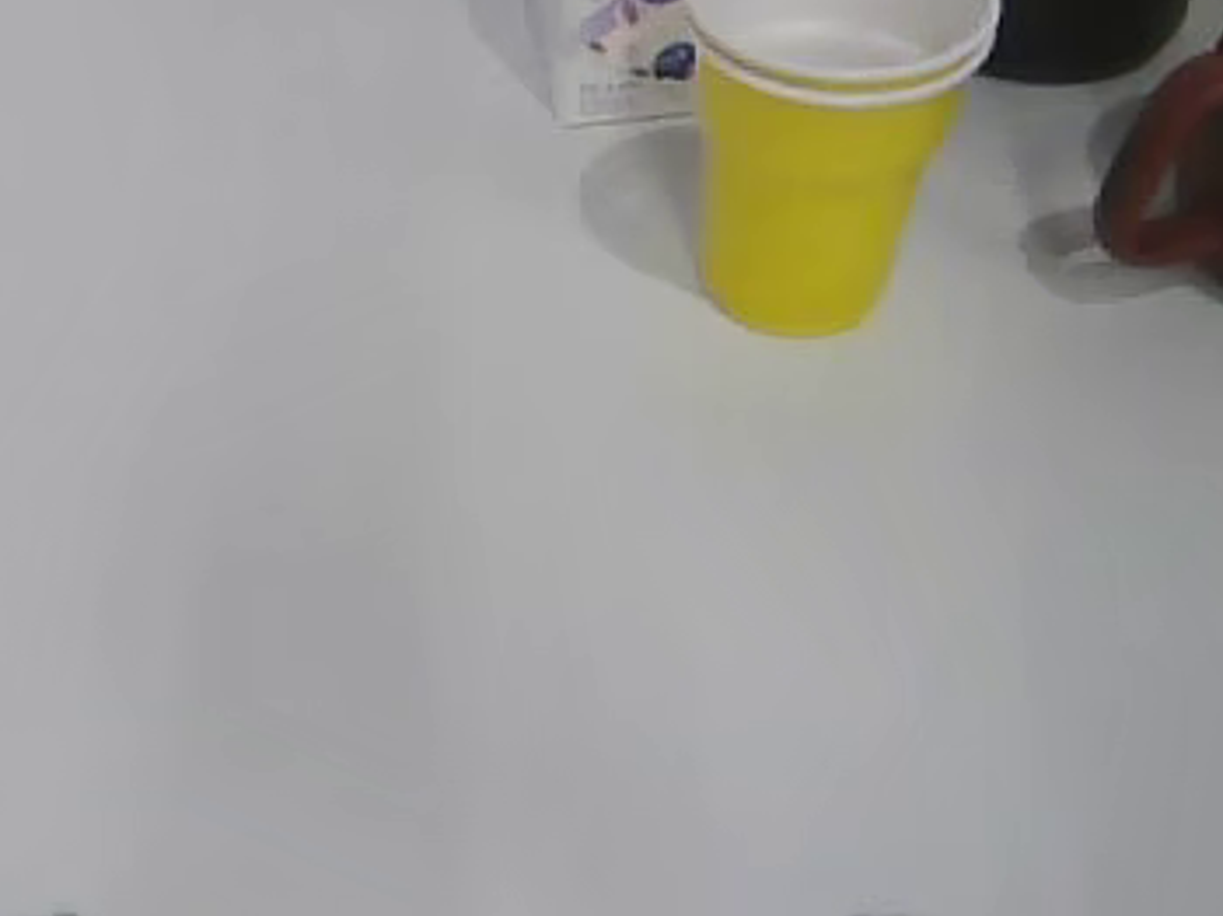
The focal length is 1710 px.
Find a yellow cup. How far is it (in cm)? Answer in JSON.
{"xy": [843, 29], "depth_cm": 43.1}
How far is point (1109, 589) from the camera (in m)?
0.380
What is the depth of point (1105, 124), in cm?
50.4
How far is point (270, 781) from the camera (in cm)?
35.3
